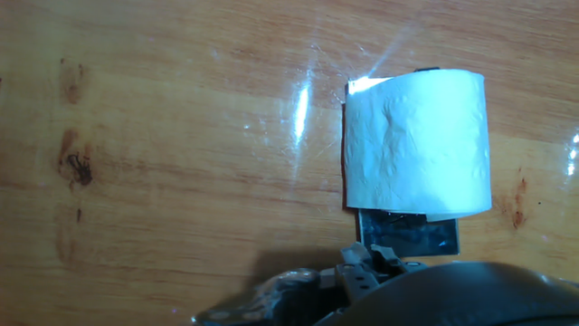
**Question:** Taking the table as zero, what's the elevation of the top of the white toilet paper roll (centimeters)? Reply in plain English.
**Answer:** Its top is 11.4 centimetres up.

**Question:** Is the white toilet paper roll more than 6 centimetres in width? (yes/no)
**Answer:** Yes.

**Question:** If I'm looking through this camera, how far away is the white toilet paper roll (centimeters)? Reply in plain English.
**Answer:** I'd estimate 31.5 centimetres.

